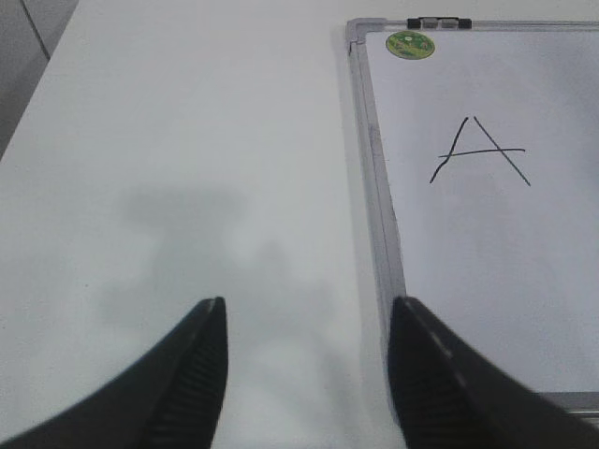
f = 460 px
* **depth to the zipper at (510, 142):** Can't see any zipper.
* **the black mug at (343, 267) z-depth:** Can't see any black mug.
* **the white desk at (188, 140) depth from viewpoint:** 18 inches.
